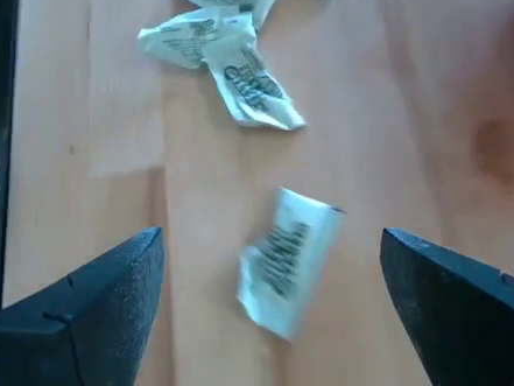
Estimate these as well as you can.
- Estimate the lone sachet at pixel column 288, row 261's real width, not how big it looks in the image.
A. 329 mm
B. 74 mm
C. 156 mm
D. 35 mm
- D
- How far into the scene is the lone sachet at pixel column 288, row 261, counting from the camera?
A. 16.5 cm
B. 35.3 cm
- A
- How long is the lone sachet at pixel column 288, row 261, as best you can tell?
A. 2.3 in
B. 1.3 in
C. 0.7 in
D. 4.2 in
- A
